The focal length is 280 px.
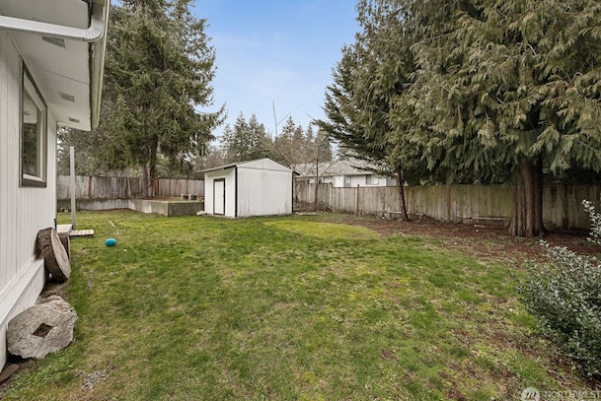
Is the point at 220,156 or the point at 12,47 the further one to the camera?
the point at 220,156

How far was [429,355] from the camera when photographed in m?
2.23

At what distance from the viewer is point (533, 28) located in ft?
17.0

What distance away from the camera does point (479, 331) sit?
2582 mm

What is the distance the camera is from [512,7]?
17.6ft

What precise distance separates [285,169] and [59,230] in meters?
8.16

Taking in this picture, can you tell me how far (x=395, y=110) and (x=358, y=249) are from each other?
437 cm

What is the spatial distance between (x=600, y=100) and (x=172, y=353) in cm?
726

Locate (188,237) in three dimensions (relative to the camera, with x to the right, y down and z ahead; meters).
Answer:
(-2.61, 0.88, 6.55)

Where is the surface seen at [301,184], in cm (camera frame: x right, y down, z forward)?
(4, -87, 1563)

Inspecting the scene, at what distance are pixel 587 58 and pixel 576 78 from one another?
0.52 metres

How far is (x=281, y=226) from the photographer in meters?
8.84

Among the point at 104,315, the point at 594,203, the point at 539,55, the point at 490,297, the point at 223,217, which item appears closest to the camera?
the point at 104,315

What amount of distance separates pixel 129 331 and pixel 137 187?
1469cm

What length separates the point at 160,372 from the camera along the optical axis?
78.3 inches

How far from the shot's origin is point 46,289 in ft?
11.2

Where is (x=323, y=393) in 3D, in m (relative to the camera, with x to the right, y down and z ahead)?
(0.15, 1.26, 1.84)

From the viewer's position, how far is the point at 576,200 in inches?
301

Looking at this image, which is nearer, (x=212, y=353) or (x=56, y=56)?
(x=212, y=353)

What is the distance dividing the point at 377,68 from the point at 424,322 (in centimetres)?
768

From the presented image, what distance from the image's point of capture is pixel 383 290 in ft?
11.6

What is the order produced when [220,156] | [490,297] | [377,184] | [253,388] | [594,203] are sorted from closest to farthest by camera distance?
[253,388]
[490,297]
[594,203]
[377,184]
[220,156]

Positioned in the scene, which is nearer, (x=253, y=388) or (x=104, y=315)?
(x=253, y=388)
